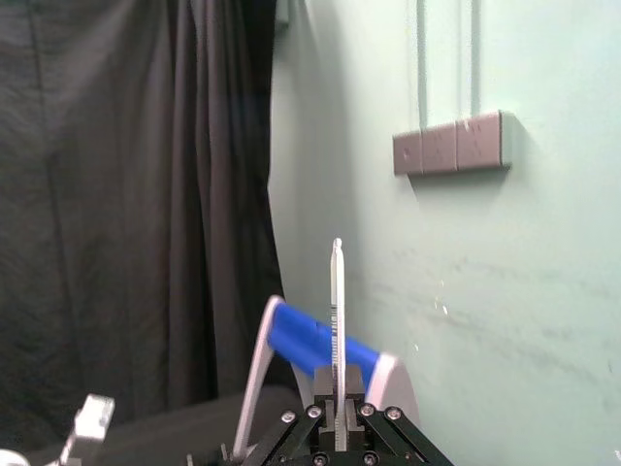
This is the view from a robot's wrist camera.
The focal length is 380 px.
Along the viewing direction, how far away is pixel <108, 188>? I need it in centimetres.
118.0

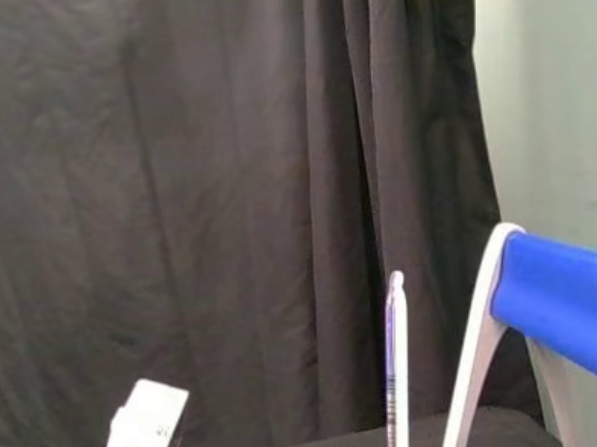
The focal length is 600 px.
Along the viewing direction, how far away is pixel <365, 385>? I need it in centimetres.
106.0

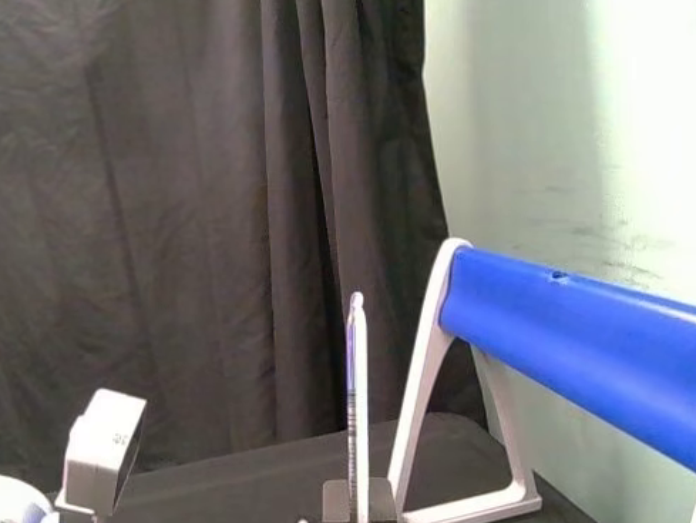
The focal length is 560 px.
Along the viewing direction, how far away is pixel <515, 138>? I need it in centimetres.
104.4

